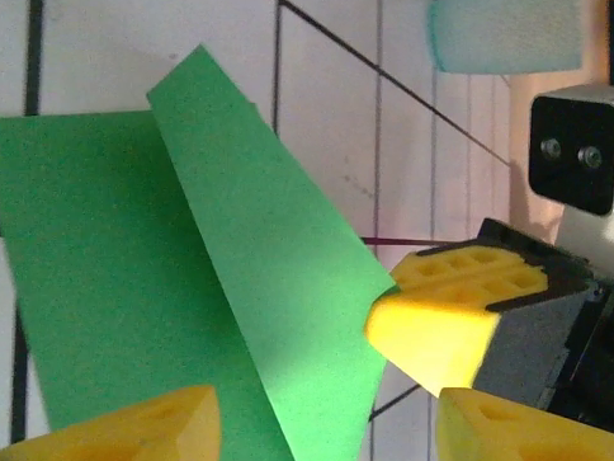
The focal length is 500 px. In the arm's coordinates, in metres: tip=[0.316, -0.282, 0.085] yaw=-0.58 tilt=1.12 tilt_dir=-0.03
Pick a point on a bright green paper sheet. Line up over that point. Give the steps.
Bright green paper sheet: pixel (131, 323)
Going straight down, the gripper lands at: (76, 362)
Gap right in the picture ≈ 0.016 m
Gap up in the picture ≈ 0.008 m
Picture right, in the arm's axes = (cos(yaw), sin(yaw)) = (cos(-0.58), sin(-0.58)) = (0.836, -0.548)
Picture up, in the arm's axes = (-sin(yaw), cos(yaw)) = (0.548, 0.836)
Move = gap right · picture right + gap up · picture up = 0.016 · (0.836, -0.548) + 0.008 · (0.548, 0.836) = (0.018, -0.002) m
Goal = tip + move = (0.316, -0.282) + (0.018, -0.002) = (0.334, -0.284) m
Distance to move = √(0.018² + (-0.002)²) = 0.018 m
Already lined up (within 0.02 m)? 0.018 < 0.02, so yes
